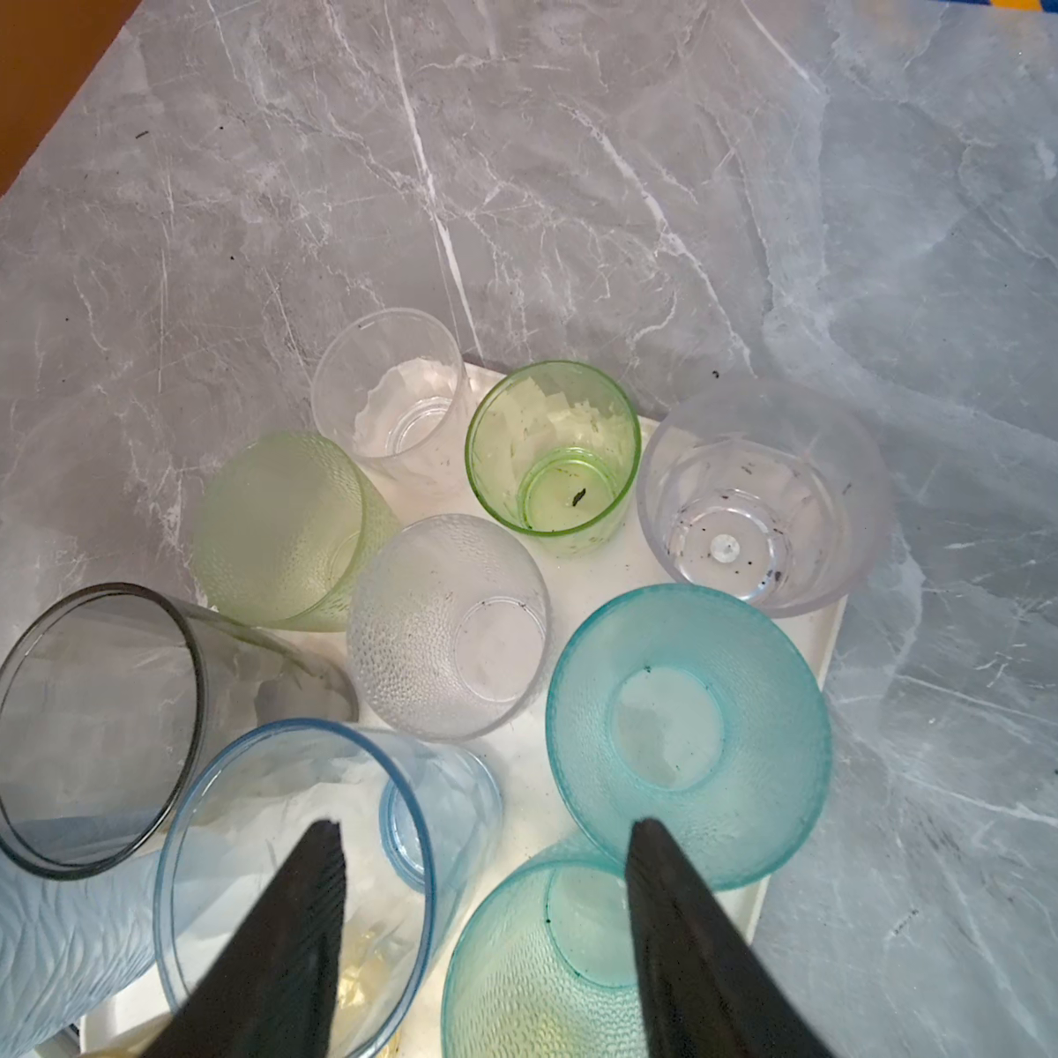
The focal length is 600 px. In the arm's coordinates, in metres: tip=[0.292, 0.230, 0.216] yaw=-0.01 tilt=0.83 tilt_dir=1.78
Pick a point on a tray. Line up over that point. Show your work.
Tray: pixel (588, 578)
Spot straight below the gripper: (557, 795)
Gap right in the image ≈ 0.005 m
Gap up in the image ≈ 0.085 m
Image right, in the arm's axes = (cos(yaw), sin(yaw)) = (cos(-0.01), sin(-0.01)) = (1.000, -0.010)
Image up, in the arm's axes = (-sin(yaw), cos(yaw)) = (0.010, 1.000)
Move = gap right × image right + gap up × image up = 0.005 × (1.000, -0.010) + 0.085 × (0.010, 1.000) = (0.006, 0.085) m
New position = tip + move = (0.292, 0.230) + (0.006, 0.085) = (0.298, 0.315) m
Length of the move = √(0.006² + 0.085²) = 0.085 m
Lined up before moving (within 0.02 m)? 0.085 ≥ 0.02, so no
